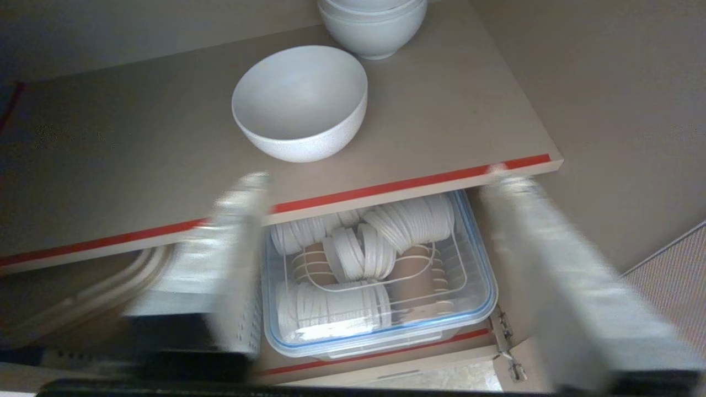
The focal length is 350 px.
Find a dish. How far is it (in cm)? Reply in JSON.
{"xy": [300, 102], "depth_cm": 34.5}
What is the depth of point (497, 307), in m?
0.54
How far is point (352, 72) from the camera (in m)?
0.32
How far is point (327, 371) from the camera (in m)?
0.61
